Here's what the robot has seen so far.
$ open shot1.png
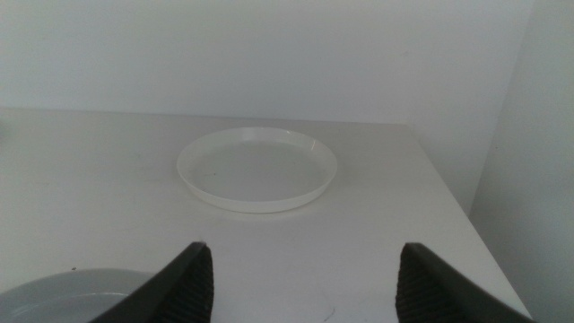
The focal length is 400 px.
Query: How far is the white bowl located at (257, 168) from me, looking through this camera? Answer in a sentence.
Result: The depth is 49.7 cm.
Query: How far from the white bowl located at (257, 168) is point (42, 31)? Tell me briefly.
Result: 38.0 cm
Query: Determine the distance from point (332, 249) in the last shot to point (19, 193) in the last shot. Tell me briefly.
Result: Approximately 33.1 cm.
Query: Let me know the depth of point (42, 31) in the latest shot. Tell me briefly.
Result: About 58.2 cm from the camera.
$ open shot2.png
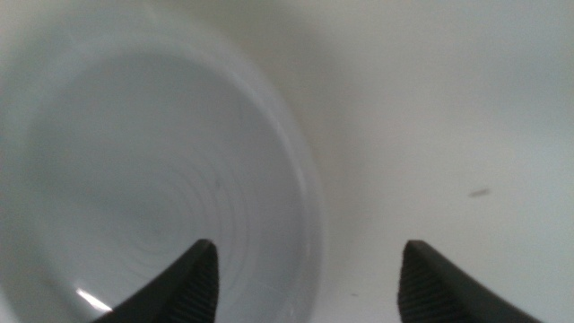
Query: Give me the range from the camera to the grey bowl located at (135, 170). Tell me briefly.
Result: Maybe 19.4 cm.
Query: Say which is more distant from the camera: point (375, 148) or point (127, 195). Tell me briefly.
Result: Probably point (127, 195).
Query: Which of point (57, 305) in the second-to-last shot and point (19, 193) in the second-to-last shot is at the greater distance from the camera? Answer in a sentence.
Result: That's point (19, 193) in the second-to-last shot.
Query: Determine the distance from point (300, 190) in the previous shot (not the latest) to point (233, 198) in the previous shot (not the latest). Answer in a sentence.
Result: They're about 7.5 cm apart.
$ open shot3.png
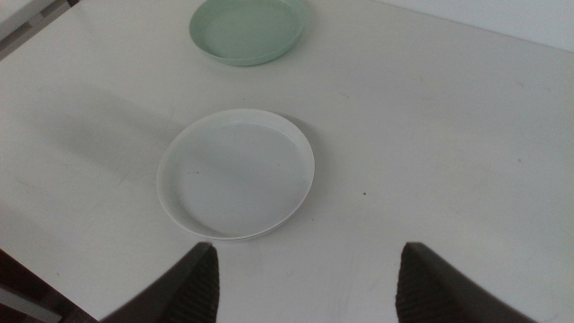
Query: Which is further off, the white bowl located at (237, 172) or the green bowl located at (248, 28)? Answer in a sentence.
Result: The green bowl lies farther out.
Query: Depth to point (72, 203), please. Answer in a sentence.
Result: The depth is 49.7 cm.
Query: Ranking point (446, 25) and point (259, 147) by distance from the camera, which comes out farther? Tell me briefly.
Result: Probably point (446, 25).
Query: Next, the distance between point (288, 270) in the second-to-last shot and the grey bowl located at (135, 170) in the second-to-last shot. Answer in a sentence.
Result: The distance is about 8.7 cm.
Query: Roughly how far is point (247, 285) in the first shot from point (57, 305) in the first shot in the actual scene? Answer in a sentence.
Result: I get 14.0 cm.
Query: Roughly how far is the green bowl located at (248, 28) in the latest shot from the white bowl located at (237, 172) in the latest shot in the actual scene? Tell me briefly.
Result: Just about 27.2 cm.
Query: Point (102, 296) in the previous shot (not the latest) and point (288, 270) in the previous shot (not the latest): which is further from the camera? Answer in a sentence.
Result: Point (102, 296) in the previous shot (not the latest), it's more distant.
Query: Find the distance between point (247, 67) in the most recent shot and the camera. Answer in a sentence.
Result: It's about 60.3 cm away.
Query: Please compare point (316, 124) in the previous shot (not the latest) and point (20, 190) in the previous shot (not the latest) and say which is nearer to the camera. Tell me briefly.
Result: Point (316, 124) in the previous shot (not the latest).
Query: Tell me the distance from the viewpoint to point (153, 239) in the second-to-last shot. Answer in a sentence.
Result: That's 19.8 cm.
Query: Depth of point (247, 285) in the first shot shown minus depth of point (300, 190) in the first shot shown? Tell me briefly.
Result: Just about -13.0 cm.
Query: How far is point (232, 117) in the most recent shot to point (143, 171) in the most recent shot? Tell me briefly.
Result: Roughly 13.1 cm.
